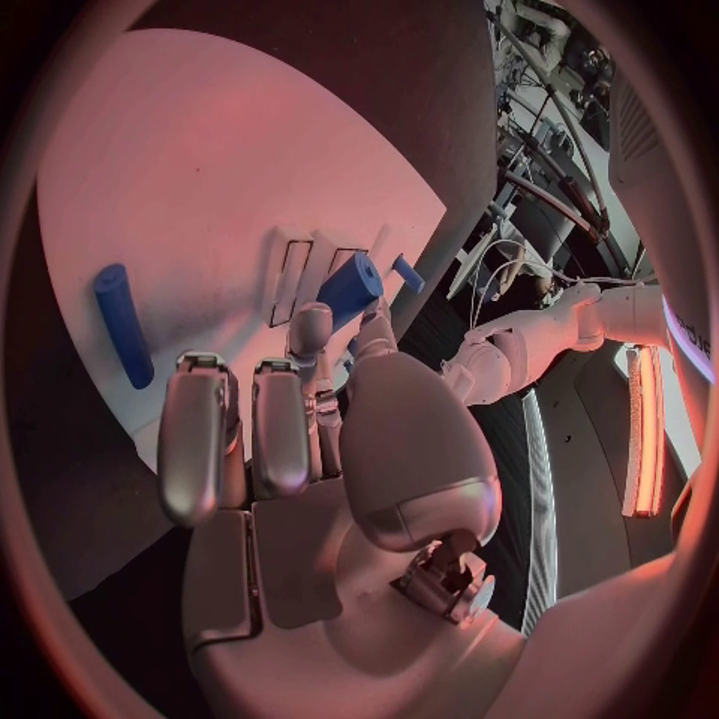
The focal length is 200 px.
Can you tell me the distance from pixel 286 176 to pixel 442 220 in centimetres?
29.6

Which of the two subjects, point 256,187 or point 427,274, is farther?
point 427,274

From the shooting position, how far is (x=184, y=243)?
0.065 metres

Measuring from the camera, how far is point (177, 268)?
6.9 centimetres

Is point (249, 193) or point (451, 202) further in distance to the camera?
point (451, 202)

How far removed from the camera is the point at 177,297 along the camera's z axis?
0.251ft

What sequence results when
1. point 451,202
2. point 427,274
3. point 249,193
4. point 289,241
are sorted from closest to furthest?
1. point 249,193
2. point 289,241
3. point 451,202
4. point 427,274

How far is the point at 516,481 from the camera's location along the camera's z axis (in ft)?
4.478

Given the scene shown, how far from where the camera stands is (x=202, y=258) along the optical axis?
77 mm

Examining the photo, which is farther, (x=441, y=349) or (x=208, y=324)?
(x=441, y=349)

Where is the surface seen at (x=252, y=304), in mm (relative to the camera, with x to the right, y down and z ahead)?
(-68, -29, 124)

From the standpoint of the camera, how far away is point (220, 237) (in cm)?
7.9

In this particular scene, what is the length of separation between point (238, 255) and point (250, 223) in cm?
1.5

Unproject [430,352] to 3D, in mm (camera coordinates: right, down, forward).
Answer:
(704, -44, 1761)

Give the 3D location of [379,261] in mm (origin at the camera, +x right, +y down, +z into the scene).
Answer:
(30, -89, 218)

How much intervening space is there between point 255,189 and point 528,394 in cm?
347.4

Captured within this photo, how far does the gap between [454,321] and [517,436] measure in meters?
1.317

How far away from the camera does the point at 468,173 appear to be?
23.3 cm

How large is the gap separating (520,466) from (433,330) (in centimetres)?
148.2

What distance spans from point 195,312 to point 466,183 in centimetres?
38.7

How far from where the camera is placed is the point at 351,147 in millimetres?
97

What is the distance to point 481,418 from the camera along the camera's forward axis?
5.065 ft

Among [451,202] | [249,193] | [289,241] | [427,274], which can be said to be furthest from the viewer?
[427,274]
